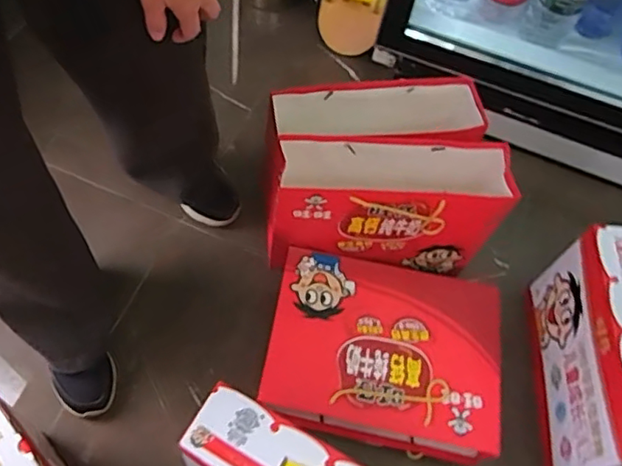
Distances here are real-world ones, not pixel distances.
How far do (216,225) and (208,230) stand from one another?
0.018 metres

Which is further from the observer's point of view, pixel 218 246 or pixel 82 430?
pixel 218 246

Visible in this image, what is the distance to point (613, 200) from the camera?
1.272 meters

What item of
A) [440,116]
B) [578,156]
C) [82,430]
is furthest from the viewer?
[578,156]

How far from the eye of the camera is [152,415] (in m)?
0.903

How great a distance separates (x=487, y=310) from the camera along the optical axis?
3.154 ft

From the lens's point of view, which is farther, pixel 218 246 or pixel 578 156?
pixel 578 156

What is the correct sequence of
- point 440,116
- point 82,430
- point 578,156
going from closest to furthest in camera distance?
1. point 82,430
2. point 440,116
3. point 578,156

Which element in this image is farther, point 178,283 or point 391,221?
point 178,283

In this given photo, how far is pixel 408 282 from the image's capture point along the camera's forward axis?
98.8cm

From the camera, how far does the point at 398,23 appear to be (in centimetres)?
114.0

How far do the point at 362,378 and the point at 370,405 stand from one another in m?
0.040

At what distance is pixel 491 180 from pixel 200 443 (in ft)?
1.833

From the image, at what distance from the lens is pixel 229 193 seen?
107.7cm

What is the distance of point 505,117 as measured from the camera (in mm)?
1190

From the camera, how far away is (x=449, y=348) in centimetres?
91.5

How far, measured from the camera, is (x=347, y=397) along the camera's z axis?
2.840 feet

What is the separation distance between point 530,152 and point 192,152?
2.262 feet

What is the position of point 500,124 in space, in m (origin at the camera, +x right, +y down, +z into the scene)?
(0.371, -0.216, 1.211)

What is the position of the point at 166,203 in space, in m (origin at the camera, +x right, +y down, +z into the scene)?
(-0.281, -0.057, 1.099)

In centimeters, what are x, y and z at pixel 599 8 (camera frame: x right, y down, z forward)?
(56.0, -44.2, 121.8)

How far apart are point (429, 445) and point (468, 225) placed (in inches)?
13.42

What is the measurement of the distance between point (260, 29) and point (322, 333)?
878 mm
